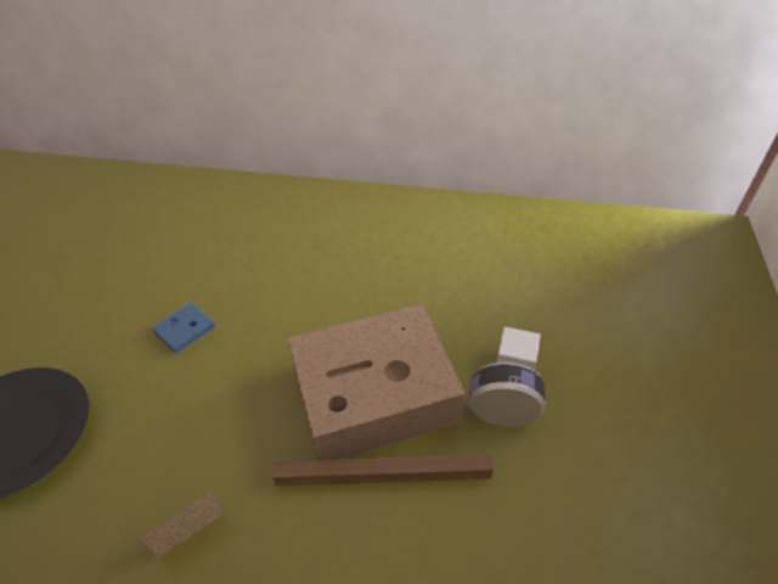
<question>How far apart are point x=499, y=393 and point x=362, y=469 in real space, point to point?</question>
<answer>About 17 cm</answer>
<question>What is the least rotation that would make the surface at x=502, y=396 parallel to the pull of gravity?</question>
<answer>About 0 degrees</answer>
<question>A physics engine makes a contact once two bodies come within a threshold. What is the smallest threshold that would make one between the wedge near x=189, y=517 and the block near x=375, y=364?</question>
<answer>About 11 cm</answer>
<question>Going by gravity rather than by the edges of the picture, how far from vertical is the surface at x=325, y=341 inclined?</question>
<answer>About 90 degrees</answer>
